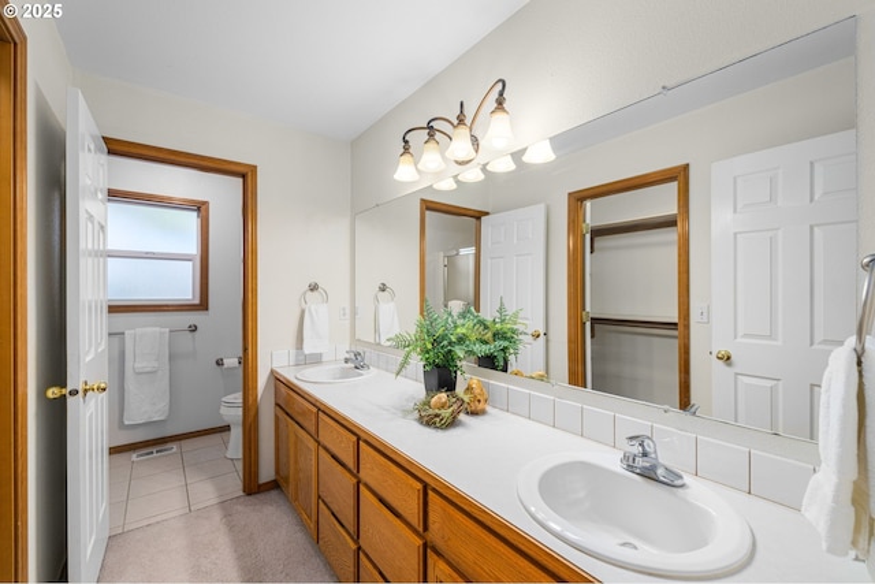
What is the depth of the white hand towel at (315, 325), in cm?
255.5
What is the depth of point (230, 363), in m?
3.334
